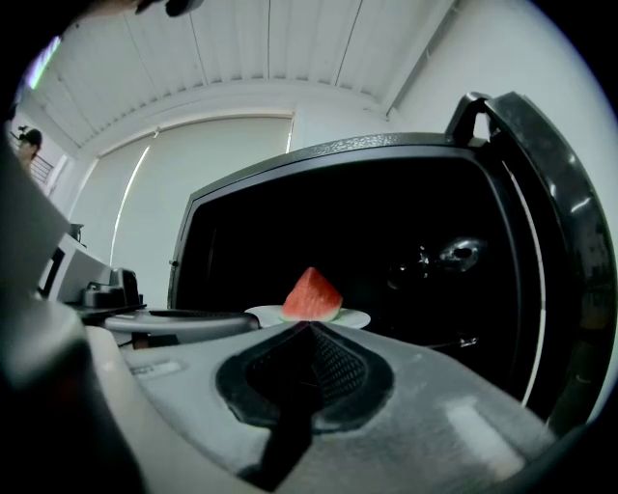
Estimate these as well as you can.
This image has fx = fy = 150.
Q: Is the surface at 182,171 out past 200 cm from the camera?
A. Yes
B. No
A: B. No
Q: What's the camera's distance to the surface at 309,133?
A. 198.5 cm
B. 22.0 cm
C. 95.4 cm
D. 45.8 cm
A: C. 95.4 cm
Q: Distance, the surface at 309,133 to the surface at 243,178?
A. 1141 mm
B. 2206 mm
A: A. 1141 mm
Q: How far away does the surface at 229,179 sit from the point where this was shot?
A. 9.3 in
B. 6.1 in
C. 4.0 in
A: B. 6.1 in
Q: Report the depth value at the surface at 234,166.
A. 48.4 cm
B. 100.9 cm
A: B. 100.9 cm
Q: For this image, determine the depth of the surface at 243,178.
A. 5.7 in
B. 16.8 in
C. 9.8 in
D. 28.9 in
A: A. 5.7 in
